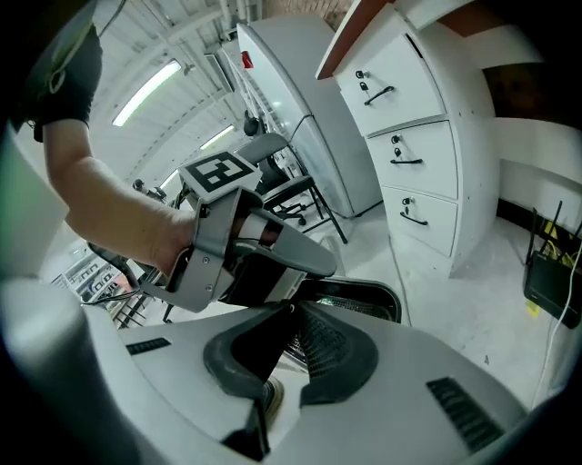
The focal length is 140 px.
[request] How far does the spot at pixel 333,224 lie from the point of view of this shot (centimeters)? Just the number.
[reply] 96.5
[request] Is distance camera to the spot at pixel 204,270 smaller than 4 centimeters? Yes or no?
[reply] No.
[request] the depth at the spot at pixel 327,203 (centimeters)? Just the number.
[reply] 108.1
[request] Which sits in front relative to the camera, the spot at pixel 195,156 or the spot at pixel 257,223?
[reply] spot at pixel 257,223
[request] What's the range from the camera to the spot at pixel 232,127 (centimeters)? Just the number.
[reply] 327.9
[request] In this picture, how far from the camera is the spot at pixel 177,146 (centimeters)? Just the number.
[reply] 278.3
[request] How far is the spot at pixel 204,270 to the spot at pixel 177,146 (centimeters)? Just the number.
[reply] 480.5
